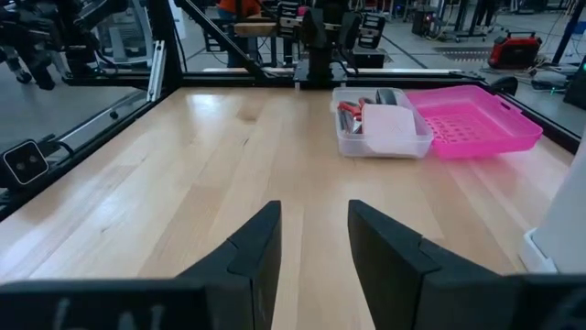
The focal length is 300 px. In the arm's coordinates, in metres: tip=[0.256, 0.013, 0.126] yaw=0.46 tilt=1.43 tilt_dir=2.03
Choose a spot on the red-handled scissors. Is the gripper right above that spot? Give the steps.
Red-handled scissors: at (350, 110)
Spot straight below the gripper: below the picture
Gap right in the picture ≈ 0.088 m
Gap up in the picture ≈ 0.415 m
Picture right, in the arm's axes = (cos(yaw), sin(yaw)) = (cos(0.46), sin(0.46)) = (0.896, 0.444)
Picture up, in the arm's axes = (-sin(yaw), cos(yaw)) = (-0.444, 0.896)
Move = gap right * picture right + gap up * picture up = 0.088 * (0.896, 0.444) + 0.415 * (-0.444, 0.896) = (-0.105, 0.411) m
Goal = tip + move = (0.256, 0.013) + (-0.105, 0.411) = (0.151, 0.424) m
Distance to move = sqrt((-0.105)^2 + 0.411^2) = 0.424 m
Lined up (within 0.02 m)? 0.424 >= 0.02, so no
